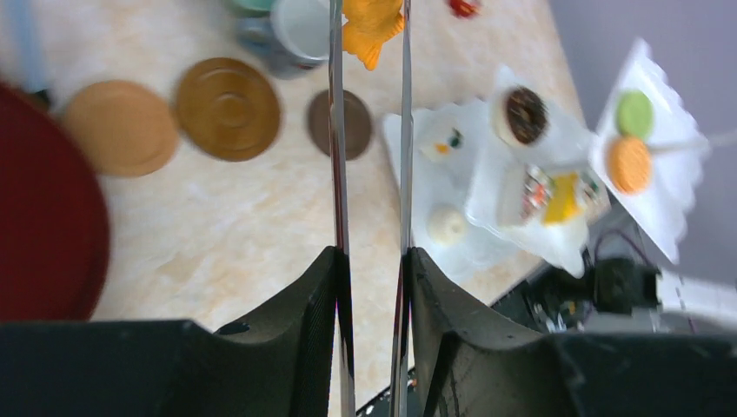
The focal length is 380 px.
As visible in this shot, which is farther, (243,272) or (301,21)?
(243,272)

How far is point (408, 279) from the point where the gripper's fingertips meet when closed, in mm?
25

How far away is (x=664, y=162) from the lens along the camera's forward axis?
363mm

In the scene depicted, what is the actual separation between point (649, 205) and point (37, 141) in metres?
0.535

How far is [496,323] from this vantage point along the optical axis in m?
0.077

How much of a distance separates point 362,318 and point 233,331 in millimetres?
409

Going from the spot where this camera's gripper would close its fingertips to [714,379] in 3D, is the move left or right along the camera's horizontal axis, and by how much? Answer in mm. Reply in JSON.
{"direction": "right", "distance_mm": 28}

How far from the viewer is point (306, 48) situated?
36.2 cm

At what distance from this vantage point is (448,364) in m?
0.066

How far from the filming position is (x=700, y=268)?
77.2 cm

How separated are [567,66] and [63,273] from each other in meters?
0.859

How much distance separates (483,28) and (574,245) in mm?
394

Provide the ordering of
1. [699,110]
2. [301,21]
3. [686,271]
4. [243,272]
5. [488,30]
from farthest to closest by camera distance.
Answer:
[686,271] → [699,110] → [488,30] → [243,272] → [301,21]

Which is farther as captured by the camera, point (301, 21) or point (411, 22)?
point (411, 22)

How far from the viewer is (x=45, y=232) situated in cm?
31.2

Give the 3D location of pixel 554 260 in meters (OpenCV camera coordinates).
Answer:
(0.212, 0.061, 0.440)

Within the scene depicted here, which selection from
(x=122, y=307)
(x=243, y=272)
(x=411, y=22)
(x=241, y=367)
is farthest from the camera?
(x=411, y=22)

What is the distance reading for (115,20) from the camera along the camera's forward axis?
13.94 inches

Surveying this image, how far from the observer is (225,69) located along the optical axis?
394 mm

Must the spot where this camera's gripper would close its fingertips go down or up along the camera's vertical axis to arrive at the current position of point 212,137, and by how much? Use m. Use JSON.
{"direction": "up", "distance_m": 0.092}

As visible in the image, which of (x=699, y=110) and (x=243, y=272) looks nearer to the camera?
(x=243, y=272)

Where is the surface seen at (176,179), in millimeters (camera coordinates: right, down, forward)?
(-196, -29, 370)

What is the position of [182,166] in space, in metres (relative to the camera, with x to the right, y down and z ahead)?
(-0.193, -0.042, 0.374)

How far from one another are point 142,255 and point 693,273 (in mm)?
996

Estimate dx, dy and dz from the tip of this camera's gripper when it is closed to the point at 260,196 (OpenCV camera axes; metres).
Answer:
(-0.125, -0.032, 0.263)

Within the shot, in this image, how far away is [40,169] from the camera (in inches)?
12.33

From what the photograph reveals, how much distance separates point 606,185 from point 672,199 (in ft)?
0.364
